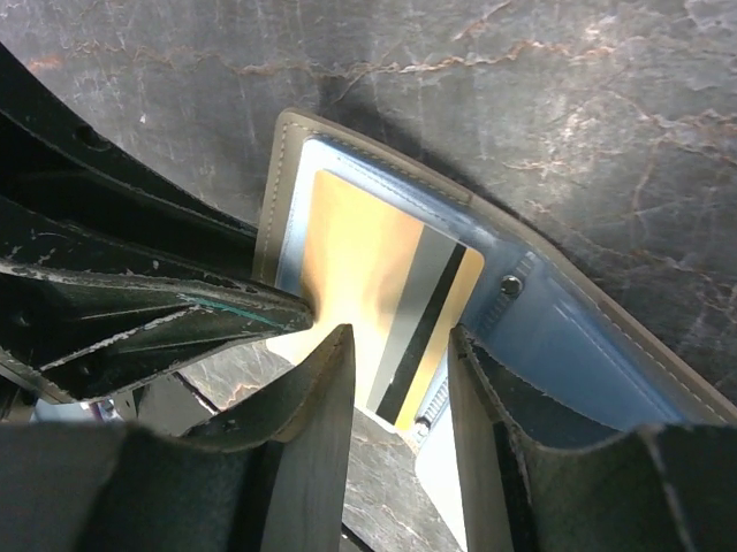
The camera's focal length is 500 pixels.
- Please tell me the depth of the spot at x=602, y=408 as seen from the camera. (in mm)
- 119 mm
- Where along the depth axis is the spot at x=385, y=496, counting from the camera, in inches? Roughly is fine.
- 9 in
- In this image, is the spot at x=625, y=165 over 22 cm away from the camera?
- Nope
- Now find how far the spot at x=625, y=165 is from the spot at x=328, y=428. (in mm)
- 84 mm
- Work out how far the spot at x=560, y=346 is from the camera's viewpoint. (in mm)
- 124 mm
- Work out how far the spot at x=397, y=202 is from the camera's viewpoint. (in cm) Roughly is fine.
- 13 cm
